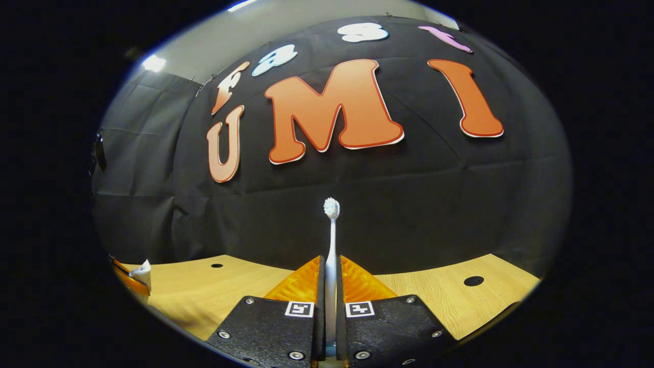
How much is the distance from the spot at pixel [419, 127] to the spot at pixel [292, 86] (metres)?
Estimated: 0.415 m.

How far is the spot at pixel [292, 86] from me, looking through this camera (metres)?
The depth is 0.436 m.

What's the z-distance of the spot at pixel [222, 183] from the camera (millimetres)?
625 mm from the camera.

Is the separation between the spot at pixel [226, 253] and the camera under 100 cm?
yes

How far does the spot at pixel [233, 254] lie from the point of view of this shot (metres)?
Looks like 0.653 m.

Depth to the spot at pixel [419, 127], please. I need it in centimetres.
Estimated at 31.4 cm.

